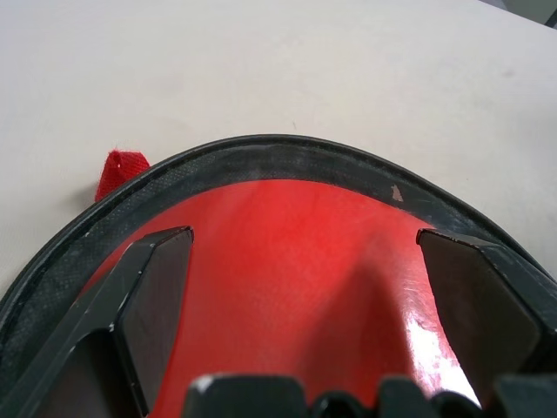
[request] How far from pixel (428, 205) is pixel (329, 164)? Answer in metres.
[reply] roughly 0.047 m
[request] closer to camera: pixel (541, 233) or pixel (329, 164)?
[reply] pixel (329, 164)
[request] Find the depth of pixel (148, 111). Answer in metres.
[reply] roughly 0.165 m
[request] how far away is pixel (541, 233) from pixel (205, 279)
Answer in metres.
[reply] roughly 0.177 m
